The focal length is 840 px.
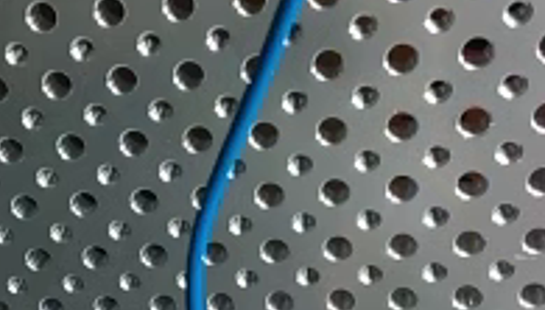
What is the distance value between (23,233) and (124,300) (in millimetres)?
40

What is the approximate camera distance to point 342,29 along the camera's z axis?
0.24 m

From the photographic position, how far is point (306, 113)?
0.818 ft

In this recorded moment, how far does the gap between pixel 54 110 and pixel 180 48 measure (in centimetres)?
4.4

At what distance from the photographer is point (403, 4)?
0.23 meters

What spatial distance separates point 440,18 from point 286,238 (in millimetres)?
80

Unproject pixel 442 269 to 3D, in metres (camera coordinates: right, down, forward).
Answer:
(0.054, 0.037, 0.270)

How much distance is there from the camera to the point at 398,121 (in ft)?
0.83

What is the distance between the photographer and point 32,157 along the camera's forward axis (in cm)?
26.1

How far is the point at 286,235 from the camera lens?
26.6cm

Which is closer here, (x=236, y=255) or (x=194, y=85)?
(x=194, y=85)

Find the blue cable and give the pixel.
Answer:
[241, 127]

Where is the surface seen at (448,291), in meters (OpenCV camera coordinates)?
(0.056, 0.044, 0.271)

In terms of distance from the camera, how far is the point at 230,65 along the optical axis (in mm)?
245

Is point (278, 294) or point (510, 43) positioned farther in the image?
point (278, 294)

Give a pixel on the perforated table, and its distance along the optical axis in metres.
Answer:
(529,171), 0.252 metres

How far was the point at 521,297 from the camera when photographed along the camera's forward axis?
0.891ft

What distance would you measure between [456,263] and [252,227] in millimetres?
65
